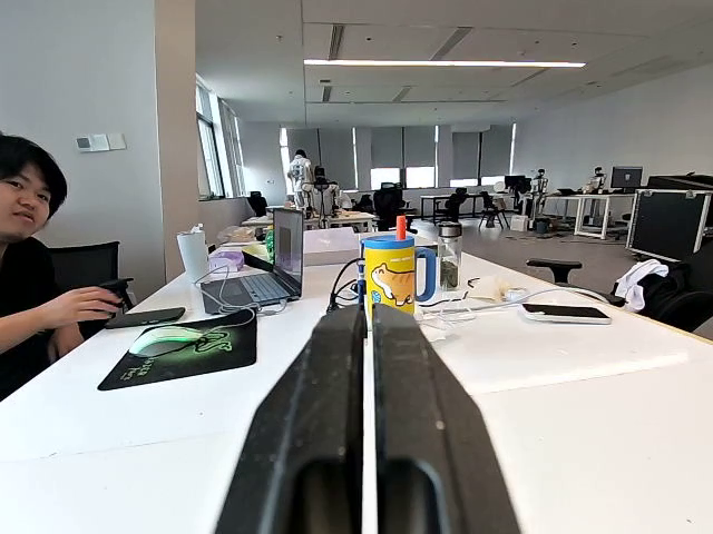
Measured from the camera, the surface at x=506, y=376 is 51cm away.
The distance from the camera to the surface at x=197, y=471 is 36cm.
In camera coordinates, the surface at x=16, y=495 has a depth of 34cm.
